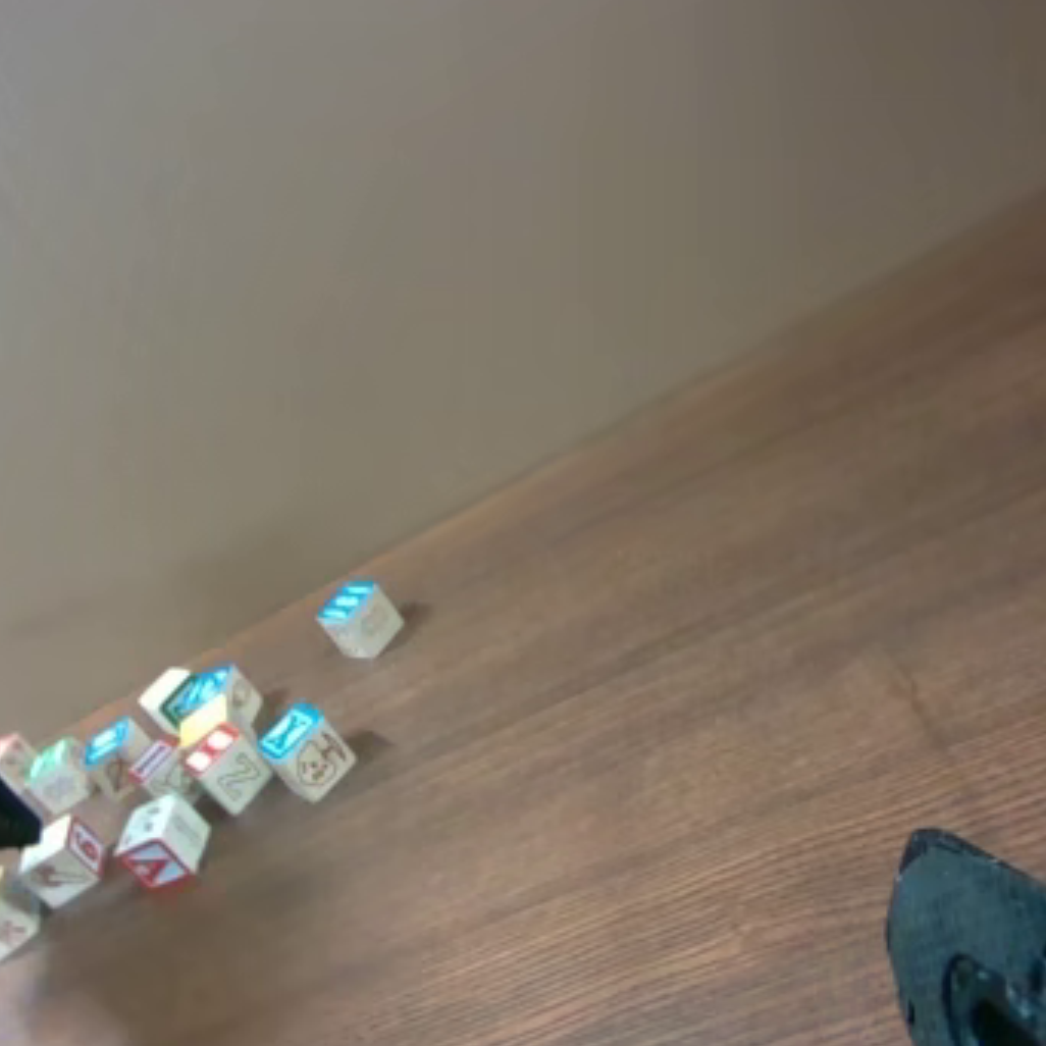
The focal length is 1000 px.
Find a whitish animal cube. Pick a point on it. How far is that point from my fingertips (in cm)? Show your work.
Where the fingertips would meet: pixel (410, 876), depth ≈ 9.5 cm
Whitish animal cube: pixel (65, 860), depth ≈ 51.3 cm
Ahead = object depth − fingertip depth = 51.3 − 9.5 = 41.8 cm
Right of the fingertips ≈ -17.9 cm
Down from the fingertips ≈ 14.6 cm
Straight-line distance = √(ahead² + right² + down²) = √(41.8² + (-17.9)² + 14.6²) = 47.8 cm
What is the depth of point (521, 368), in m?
0.61
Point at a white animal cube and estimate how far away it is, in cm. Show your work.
Position in the image: (304, 744)
Opposite edges: (277, 722), (335, 780)
Size in the image = √((335 − 277)² + (780 − 722)²) = 82 px
Real size ≈ 3.9 cm
Depth = focal length × real size ÷ size in the image = 1000 × 3.9 ÷ 82 = 47.6 cm
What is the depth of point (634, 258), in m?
0.58
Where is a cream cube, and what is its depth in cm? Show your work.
Position in the image: (166, 833)
Opposite edges: (135, 812), (195, 873)
Size in the image = √((195 − 135)² + (873 − 812)²) = 86 px
Real size ≈ 4.1 cm
Depth = focal length × real size ÷ size in the image = 1000 × 4.1 ÷ 86 = 47.7 cm
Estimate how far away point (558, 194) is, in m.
0.56
